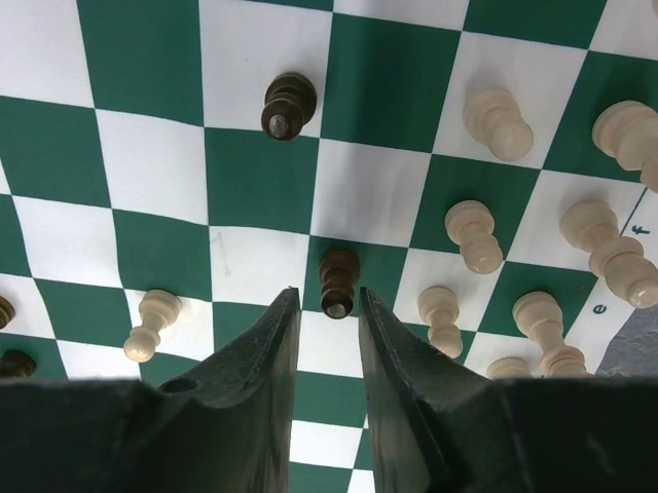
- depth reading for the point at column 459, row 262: 16.7 cm
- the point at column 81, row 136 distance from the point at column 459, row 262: 14.0 cm
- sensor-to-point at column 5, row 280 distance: 18.5 cm
